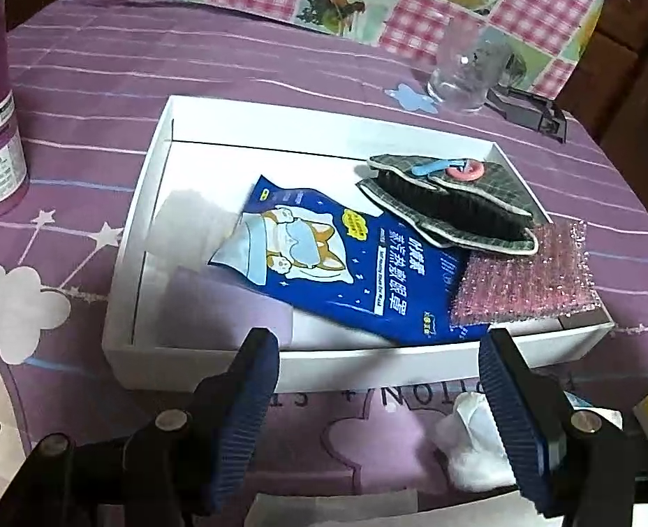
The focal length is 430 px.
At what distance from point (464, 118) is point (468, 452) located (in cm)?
38.7

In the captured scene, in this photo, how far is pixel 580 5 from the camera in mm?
422

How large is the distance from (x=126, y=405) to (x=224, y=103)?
20.6 centimetres

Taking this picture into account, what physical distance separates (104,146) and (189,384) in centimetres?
20.3

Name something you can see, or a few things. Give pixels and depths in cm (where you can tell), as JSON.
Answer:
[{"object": "small white plush toy", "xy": [473, 449], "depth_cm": 15.8}, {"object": "black clip", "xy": [535, 110]}, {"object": "grey plaid pouch", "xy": [452, 198], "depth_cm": 25.8}, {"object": "blue packet", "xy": [347, 268], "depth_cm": 22.4}, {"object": "glass", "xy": [466, 72]}, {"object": "white tray", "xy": [144, 205], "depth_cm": 22.0}]

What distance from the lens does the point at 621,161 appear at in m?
0.631

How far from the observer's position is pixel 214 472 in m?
0.074

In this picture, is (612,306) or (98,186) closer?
(98,186)

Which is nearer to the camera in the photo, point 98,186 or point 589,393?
point 589,393

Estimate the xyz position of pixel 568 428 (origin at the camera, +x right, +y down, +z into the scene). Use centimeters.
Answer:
(4.8, 3.5, 7.2)

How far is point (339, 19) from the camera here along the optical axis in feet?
1.664

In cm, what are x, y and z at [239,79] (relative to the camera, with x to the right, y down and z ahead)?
(-8.8, -17.8, 38.9)

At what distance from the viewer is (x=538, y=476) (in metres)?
0.069

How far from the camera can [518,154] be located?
16.33 inches

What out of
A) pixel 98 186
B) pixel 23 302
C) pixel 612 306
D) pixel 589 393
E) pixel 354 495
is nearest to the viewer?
pixel 354 495

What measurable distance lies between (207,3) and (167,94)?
243 millimetres

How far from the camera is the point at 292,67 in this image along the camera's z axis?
0.431 m

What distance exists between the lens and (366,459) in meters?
0.181
